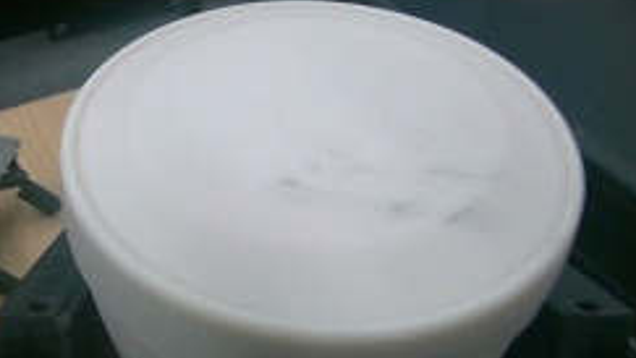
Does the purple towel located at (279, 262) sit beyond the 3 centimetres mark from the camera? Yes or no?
No purple towel visible
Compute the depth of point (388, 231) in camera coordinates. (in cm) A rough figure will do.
6 centimetres
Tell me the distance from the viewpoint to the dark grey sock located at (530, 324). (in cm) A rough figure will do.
Not in view
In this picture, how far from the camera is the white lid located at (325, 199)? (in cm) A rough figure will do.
6 centimetres
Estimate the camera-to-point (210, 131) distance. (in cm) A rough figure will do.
6 centimetres
